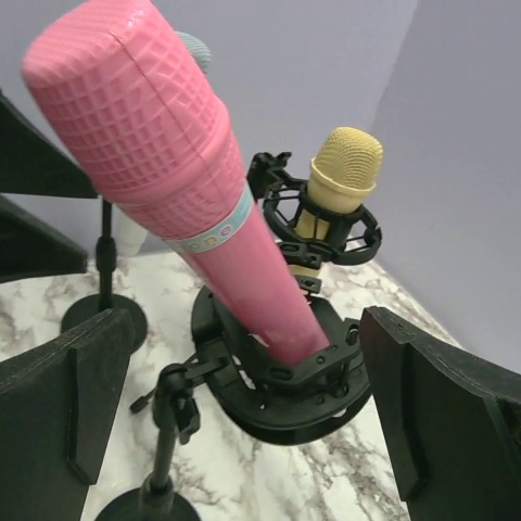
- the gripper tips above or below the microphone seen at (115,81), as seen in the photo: below
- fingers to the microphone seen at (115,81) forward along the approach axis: 1 cm
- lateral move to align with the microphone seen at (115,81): 3 cm to the left
